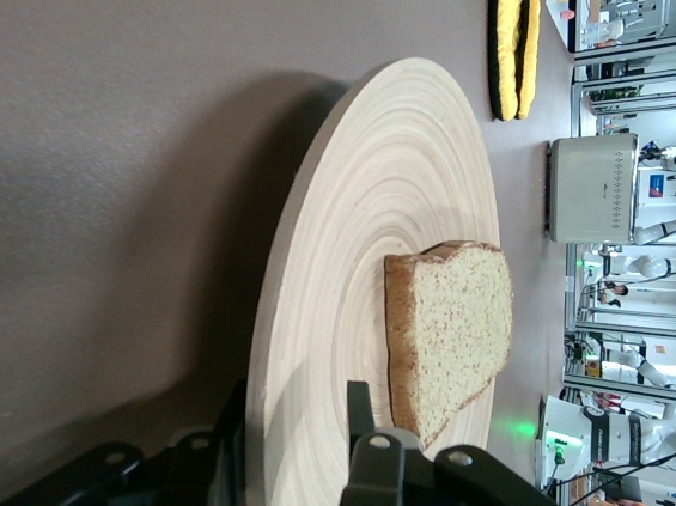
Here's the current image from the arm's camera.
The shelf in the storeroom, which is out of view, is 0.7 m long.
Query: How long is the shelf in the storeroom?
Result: 0.7 m
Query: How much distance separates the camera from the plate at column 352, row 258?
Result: Approx. 9.0 in.
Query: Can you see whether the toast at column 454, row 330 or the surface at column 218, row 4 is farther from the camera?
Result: The toast at column 454, row 330.
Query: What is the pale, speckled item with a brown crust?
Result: It is a slice of bread.
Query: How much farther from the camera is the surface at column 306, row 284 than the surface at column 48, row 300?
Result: Approx. 1.9 in.
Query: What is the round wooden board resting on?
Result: A grey-brown tabletop
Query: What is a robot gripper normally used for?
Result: Grasping and moving objects
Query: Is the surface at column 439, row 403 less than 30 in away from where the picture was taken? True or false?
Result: True.
